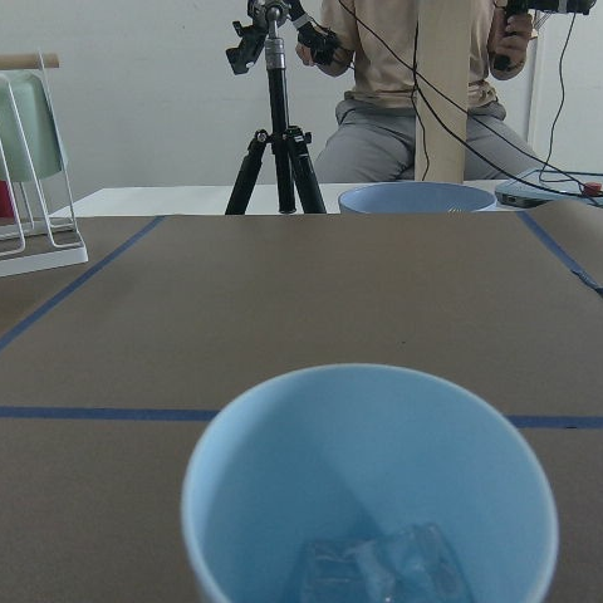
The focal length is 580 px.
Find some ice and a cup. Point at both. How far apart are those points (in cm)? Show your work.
Ice: at (385, 565), depth ~ 18.8 cm
Cup: at (373, 478), depth ~ 19.9 cm
Offset in the image plane ~ 2.5 cm
Depth offset = 19.9 - 18.8 = 1.1 cm
Total distance = sqrt(offset in the image plane**2 + depth offset**2) = sqrt(2.5**2 + 1.1**2) = 2.7 cm
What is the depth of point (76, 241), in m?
0.587
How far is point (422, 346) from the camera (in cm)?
35.7
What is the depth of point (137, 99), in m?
2.392
